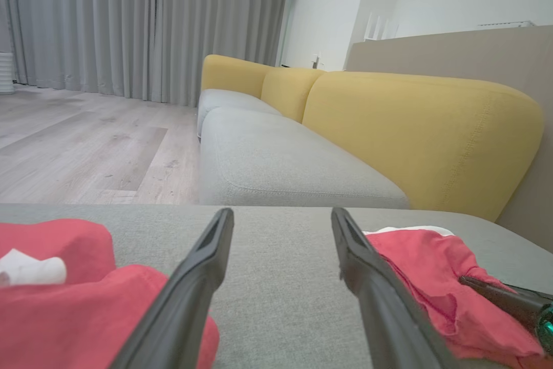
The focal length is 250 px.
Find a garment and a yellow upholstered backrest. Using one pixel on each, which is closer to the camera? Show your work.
Garment: pixel (54, 326), depth ≈ 10.0 cm
Yellow upholstered backrest: pixel (445, 132), depth ≈ 67.8 cm
Depths: 10.0 < 67.8
Closer to the camera: garment
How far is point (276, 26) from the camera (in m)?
3.05
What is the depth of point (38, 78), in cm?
256.3
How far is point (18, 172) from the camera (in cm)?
100.3
